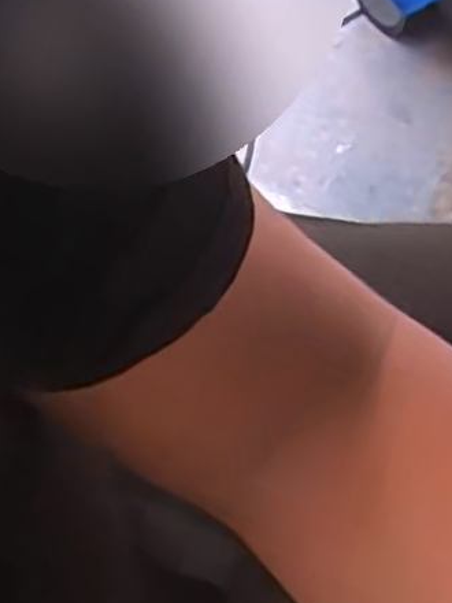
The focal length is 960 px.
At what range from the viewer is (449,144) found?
127.6 centimetres

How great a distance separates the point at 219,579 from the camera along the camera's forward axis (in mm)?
492

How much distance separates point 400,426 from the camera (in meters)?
0.336

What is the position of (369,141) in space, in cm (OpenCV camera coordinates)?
(20.2, -22.4, 132.8)

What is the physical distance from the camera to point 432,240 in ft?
1.981

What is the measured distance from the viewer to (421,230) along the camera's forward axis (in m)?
0.604

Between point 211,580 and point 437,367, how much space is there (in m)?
0.195

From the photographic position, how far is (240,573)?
0.503 m

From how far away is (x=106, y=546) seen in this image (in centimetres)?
45.2

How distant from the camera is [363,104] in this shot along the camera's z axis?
4.412 ft

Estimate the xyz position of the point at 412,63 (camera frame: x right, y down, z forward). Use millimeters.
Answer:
(274, -347, 1364)

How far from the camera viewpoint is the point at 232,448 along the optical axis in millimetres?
332

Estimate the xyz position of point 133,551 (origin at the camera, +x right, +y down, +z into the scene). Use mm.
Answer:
(-41, 112, 464)

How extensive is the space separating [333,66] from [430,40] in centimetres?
14.9
